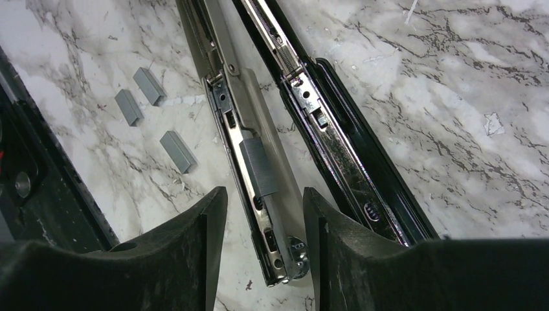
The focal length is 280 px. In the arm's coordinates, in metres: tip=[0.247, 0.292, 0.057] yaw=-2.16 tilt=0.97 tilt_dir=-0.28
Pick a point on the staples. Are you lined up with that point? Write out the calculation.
Staples: at (258, 166)
Spot straight below the gripper: (289, 188)
Error right in the picture ≈ -0.012 m
Error up in the picture ≈ 0.013 m
Picture right, in the arm's axes = (cos(yaw), sin(yaw)) = (cos(-2.16), sin(-2.16)) = (-0.556, -0.831)
Picture up, in the arm's axes = (-sin(yaw), cos(yaw)) = (0.831, -0.556)
Move = error right × picture right + error up × picture up = -0.012 × (-0.556, -0.831) + 0.013 × (0.831, -0.556) = (0.017, 0.003) m
New position = tip + move = (0.247, 0.292) + (0.017, 0.003) = (0.264, 0.295) m
Length of the move = √(0.017² + 0.003²) = 0.017 m
Lined up (within 0.02 m)? 0.017 < 0.02, so yes
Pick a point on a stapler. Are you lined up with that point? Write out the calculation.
Stapler: at (352, 148)
Spot straight below the gripper: (289, 188)
Error right in the picture ≈ 0.043 m
Error up in the picture ≈ 0.022 m
Picture right, in the arm's axes = (cos(yaw), sin(yaw)) = (cos(-2.16), sin(-2.16)) = (-0.556, -0.831)
Picture up, in the arm's axes = (-sin(yaw), cos(yaw)) = (0.831, -0.556)
Move = error right × picture right + error up × picture up = 0.043 × (-0.556, -0.831) + 0.022 × (0.831, -0.556) = (-0.006, -0.048) m
New position = tip + move = (0.247, 0.292) + (-0.006, -0.048) = (0.241, 0.244) m
Length of the move = √((-0.006)² + (-0.048)²) = 0.048 m
Lined up (within 0.02 m)? 0.048 ≥ 0.02, so no
